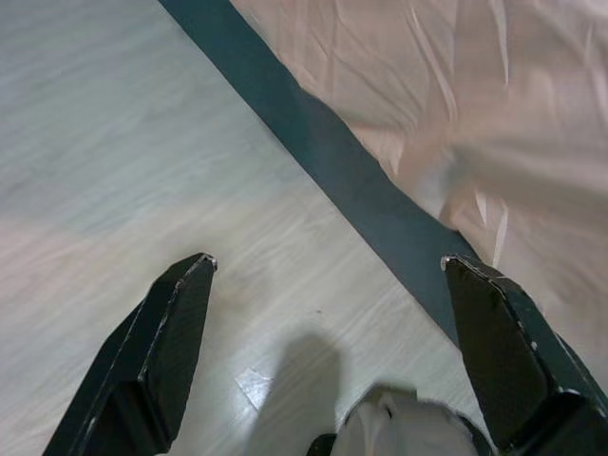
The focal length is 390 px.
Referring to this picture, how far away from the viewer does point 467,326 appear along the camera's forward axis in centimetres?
9.5

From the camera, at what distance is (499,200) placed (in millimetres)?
331

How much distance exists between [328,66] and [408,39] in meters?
0.118

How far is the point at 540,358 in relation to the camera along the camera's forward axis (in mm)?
70

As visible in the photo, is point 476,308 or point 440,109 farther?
point 440,109

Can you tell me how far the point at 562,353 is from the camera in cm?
7.1

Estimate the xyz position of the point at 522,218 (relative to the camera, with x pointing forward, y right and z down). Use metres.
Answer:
(0.321, 0.179, -0.007)

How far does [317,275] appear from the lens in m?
0.609

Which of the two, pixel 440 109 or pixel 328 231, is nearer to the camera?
pixel 440 109

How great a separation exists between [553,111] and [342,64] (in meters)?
0.217

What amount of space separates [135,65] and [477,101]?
27.68 inches

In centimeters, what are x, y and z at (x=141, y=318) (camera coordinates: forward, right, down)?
(7.8, -3.4, 1.9)

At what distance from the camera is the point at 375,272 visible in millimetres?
623

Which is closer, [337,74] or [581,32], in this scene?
[581,32]

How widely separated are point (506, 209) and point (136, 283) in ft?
1.650

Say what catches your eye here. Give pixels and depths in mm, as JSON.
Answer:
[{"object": "pale wood floor", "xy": [105, 152], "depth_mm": 657}]

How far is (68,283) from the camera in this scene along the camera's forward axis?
1.853ft

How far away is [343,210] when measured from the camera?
650 mm
